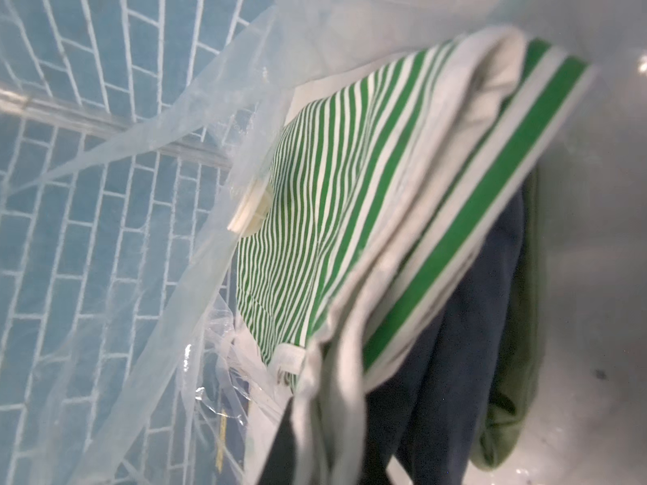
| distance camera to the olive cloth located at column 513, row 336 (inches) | 4.4 |
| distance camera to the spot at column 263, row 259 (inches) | 8.7 |
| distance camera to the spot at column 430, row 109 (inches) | 2.8 |
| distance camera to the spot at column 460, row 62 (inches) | 2.6 |
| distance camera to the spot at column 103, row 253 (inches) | 19.3 |
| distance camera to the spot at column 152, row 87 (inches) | 18.1 |
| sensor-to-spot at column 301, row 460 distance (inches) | 2.5 |
